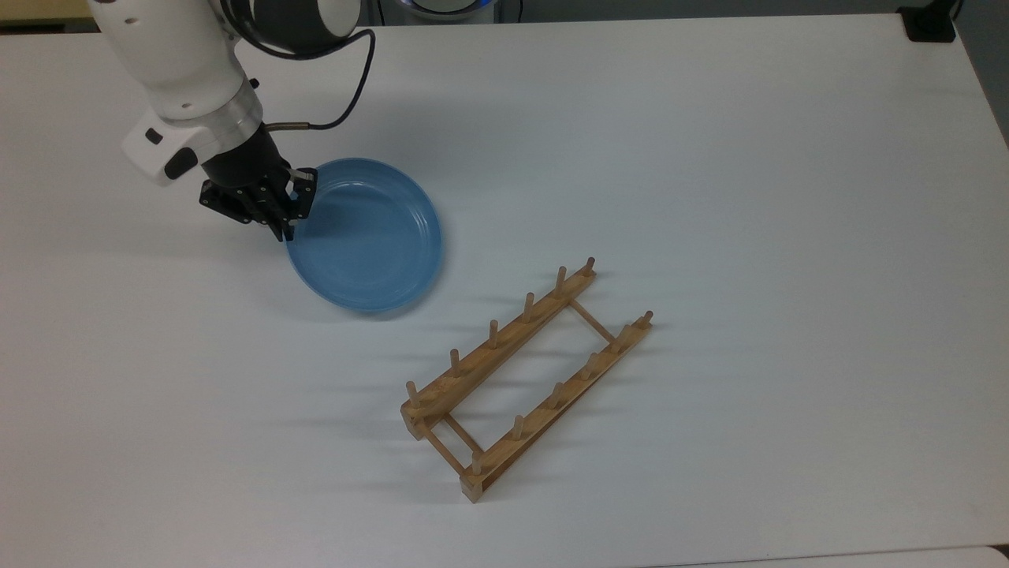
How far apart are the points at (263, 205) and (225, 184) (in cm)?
9.6
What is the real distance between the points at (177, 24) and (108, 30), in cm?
5.2
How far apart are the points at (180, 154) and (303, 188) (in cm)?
14.7
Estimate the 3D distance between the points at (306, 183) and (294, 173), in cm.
1.6
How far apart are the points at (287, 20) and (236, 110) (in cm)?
10.7
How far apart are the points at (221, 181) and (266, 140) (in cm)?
6.0
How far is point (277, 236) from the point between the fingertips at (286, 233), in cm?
1.6
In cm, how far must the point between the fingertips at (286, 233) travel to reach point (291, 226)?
2.5
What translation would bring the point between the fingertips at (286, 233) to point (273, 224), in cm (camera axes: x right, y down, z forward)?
-0.5, -0.8, -3.0
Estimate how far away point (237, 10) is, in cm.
59.6
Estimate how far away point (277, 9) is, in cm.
57.6
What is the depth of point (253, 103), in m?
0.657
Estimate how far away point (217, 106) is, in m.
0.620
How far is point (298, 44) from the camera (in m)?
0.598
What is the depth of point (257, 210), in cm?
77.1
